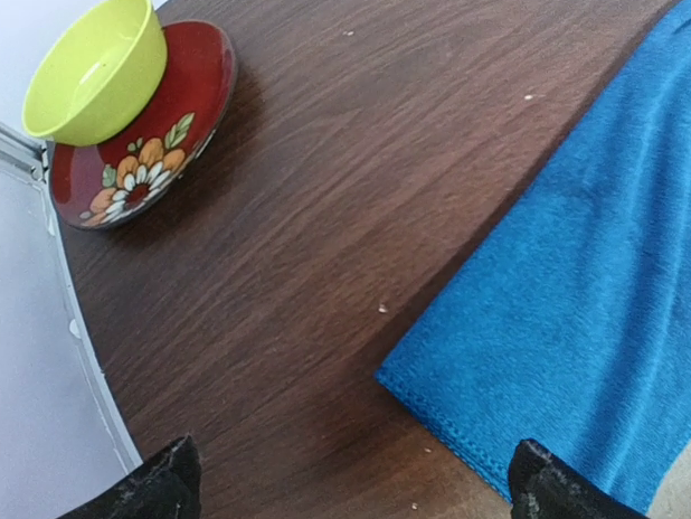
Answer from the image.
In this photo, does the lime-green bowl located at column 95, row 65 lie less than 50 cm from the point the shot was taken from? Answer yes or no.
Yes.
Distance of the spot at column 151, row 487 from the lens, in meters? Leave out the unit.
0.067
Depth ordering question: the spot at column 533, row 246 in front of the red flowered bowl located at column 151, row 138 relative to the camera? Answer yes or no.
Yes.
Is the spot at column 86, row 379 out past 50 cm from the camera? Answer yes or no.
No.
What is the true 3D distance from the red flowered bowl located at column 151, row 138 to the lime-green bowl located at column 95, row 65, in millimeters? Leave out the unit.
93
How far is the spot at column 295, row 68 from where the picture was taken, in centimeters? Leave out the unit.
20.0
